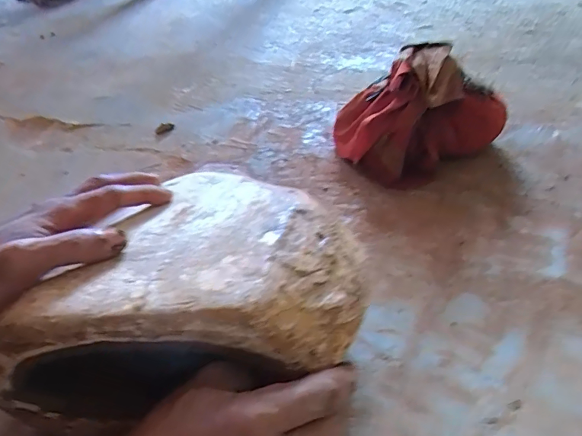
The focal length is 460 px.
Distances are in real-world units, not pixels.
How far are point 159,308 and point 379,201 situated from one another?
33.1cm

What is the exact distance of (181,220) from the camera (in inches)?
13.35

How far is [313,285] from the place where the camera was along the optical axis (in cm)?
28.9

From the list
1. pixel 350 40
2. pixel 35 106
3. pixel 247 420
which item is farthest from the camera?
pixel 350 40

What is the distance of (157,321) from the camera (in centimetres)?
25.6

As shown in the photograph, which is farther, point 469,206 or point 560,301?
point 469,206

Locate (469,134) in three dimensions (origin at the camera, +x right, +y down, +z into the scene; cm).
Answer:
(21.3, -9.9, 54.8)

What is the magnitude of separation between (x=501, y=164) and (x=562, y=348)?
0.25 m

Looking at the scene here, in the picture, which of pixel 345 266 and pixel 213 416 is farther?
pixel 345 266

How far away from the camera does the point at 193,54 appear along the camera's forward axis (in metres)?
0.97

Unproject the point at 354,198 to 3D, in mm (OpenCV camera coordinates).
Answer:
(75, -23, 543)

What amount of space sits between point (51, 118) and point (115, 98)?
12.0 cm

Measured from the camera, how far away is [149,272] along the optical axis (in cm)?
28.6

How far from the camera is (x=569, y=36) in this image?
2.791ft

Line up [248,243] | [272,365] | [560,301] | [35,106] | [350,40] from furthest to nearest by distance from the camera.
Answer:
[350,40], [35,106], [560,301], [248,243], [272,365]

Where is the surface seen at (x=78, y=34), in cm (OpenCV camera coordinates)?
(-56.9, -49.3, 123.0)

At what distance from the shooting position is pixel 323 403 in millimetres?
254

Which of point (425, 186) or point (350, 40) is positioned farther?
point (350, 40)

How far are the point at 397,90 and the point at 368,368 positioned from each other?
0.31m

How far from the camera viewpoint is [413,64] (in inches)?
20.23

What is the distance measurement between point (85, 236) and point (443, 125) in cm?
40.5

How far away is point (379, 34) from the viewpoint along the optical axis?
95.2cm

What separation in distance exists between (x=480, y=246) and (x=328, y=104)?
14.51 inches
